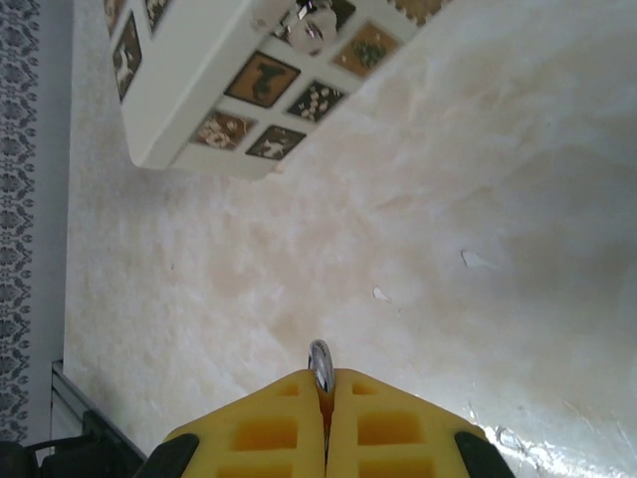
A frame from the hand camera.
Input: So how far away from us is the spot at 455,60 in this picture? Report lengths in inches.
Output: About 6.8 inches.
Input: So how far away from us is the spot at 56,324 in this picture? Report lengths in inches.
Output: About 26.6 inches.
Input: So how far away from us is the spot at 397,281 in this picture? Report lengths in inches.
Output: About 7.6 inches.
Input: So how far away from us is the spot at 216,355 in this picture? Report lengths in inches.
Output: About 12.0 inches.
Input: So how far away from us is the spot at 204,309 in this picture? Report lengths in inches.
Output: About 12.6 inches.
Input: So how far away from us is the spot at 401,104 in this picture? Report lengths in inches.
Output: About 7.6 inches.
